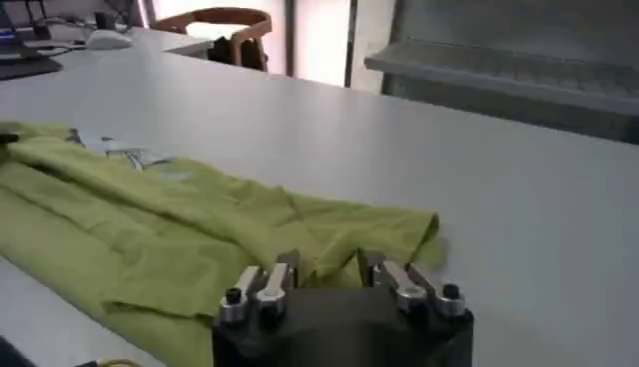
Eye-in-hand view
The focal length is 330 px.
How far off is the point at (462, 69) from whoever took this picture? I'd say 104.6 cm.
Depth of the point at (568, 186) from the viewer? Somewhere near 38.2 cm.
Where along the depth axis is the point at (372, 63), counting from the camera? It's roughly 112.8 cm from the lens.
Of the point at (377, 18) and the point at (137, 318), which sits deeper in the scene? The point at (377, 18) is more distant.
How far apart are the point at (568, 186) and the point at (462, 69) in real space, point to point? They're about 78.1 cm apart.
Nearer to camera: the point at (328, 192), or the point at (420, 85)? The point at (328, 192) is in front.
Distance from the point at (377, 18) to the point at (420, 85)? About 38.6 cm.
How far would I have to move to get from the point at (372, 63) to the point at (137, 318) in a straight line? Around 108.8 cm.
